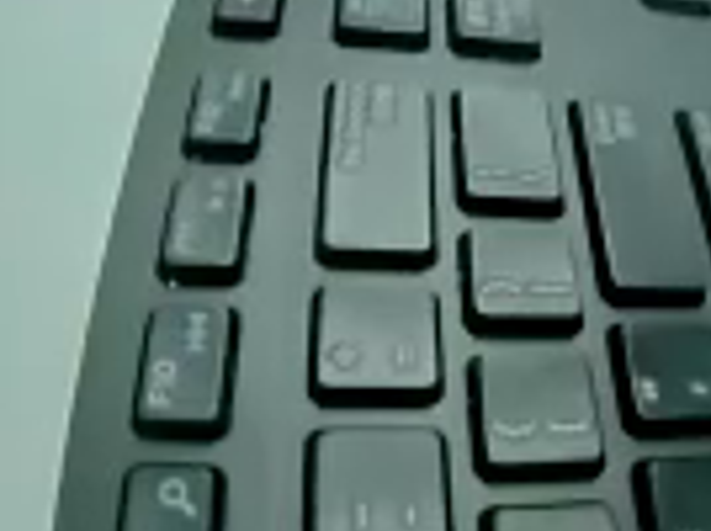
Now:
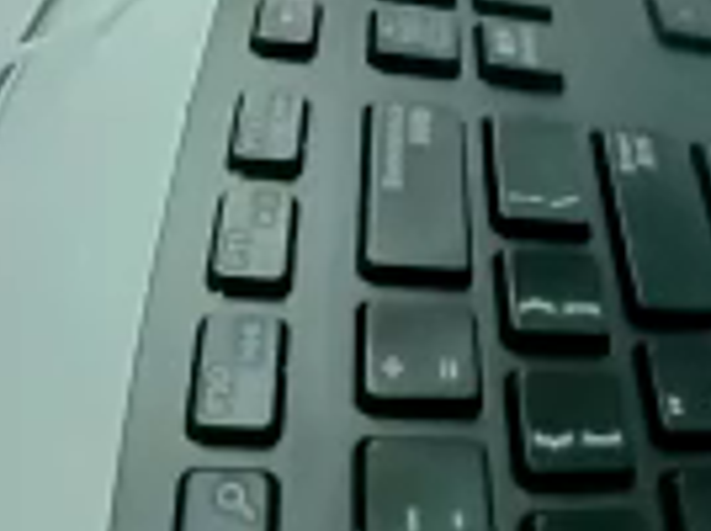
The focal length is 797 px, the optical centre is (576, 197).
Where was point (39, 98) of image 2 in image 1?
out of view
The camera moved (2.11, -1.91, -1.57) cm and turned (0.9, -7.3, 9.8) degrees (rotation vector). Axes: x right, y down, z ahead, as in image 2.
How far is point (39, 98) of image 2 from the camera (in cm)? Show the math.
Same point in image 1: out of view, so can't triangulate
Depth by eye: about 33.1 cm
